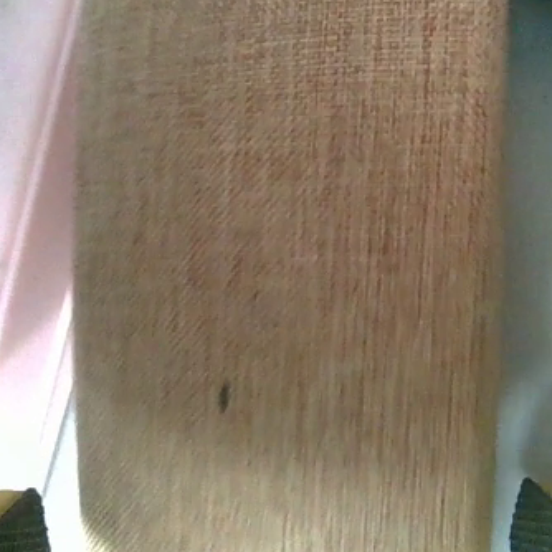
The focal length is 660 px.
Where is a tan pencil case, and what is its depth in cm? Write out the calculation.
Location: (290, 209)
Edge pixels: (75, 262), (497, 287)
Size in pixels = sqrt((497 - 75)^2 + (287 - 262)^2) = 423 px
True size ≈ 5.6 cm
Depth = focal length * true size / size in pixels = 660 * 5.6 / 423 = 8.7 cm
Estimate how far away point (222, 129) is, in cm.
8.4
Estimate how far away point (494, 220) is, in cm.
8.0
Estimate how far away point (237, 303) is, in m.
0.084
